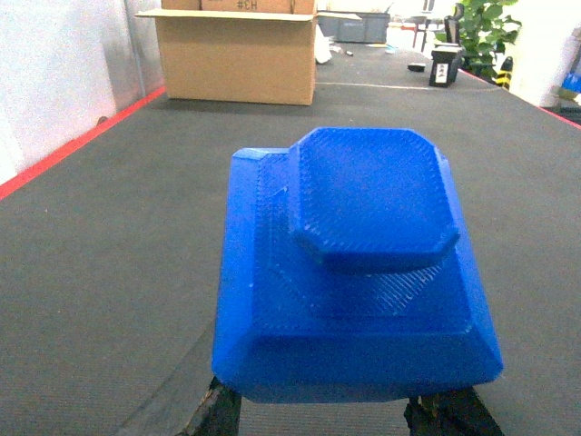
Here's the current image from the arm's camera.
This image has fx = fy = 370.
Query: Please tell me whether the surface at column 152, row 84 or the surface at column 435, row 237 is farther from the camera.
(A) the surface at column 435, row 237 (B) the surface at column 152, row 84
Result: B
Query: How much is the distance from the surface at column 295, row 106 to the surface at column 291, row 179?
(A) 54.6 cm (B) 112.9 cm
Result: B
Query: depth of the surface at column 203, row 245
(A) 88.0 cm (B) 50.3 cm
Result: B
Query: Range to the surface at column 295, row 106?
(A) 113.1 cm (B) 432.7 cm (C) 221.2 cm (D) 846.3 cm
Result: A
Query: the depth at the surface at column 474, row 422?
(A) 3.1 cm (B) 6.3 cm
Result: B
Query: Range to the surface at column 291, row 179?
(A) 6.3 cm (B) 3.3 cm
Result: A
